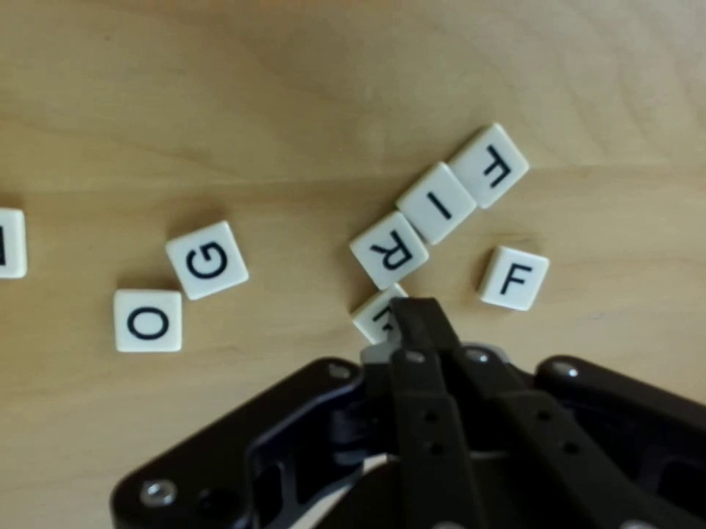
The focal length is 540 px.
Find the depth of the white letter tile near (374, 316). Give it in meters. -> 0.173m
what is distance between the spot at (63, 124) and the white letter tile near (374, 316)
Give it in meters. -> 0.104m
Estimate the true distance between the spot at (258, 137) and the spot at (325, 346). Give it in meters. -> 0.069m
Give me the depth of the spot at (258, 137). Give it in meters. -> 0.148m
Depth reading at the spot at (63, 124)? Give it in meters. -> 0.135m
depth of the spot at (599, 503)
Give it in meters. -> 0.076m
